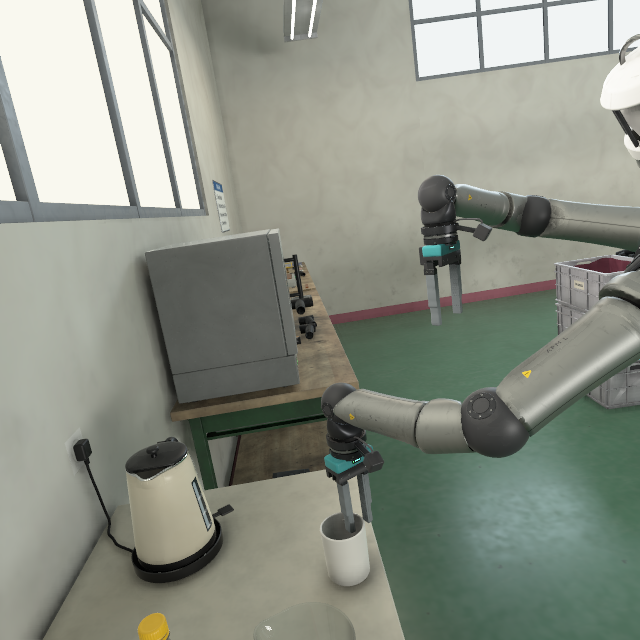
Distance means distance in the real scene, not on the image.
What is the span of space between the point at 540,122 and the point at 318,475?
635.1 centimetres

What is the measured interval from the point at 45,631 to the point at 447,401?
0.819 m

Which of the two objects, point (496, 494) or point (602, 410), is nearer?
point (496, 494)

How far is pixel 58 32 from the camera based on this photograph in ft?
4.770

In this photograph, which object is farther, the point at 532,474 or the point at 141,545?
the point at 532,474

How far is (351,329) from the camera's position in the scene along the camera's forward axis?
19.934 feet

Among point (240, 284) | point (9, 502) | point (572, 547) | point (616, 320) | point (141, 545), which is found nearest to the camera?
point (616, 320)

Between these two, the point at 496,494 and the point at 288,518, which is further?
the point at 496,494

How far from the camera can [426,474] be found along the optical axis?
8.943ft

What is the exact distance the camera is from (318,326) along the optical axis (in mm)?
2699

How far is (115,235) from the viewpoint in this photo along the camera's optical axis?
1.527 m

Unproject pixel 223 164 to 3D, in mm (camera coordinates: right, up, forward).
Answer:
(-1024, 1650, 5121)

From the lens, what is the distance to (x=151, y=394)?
1.628m

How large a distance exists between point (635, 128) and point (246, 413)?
150.9 centimetres

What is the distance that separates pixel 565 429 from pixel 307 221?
408.1 cm

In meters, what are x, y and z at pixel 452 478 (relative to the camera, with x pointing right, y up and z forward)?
(0.728, -0.871, 2.652)

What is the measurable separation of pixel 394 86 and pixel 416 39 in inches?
23.77

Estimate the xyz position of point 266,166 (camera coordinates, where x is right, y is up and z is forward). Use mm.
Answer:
(-662, 1901, 5976)

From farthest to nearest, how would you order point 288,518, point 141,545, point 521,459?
point 521,459 → point 288,518 → point 141,545

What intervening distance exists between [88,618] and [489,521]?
75.21 inches

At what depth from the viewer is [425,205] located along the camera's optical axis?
88.6 centimetres

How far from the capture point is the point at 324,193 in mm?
6100

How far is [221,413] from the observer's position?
177.3 centimetres
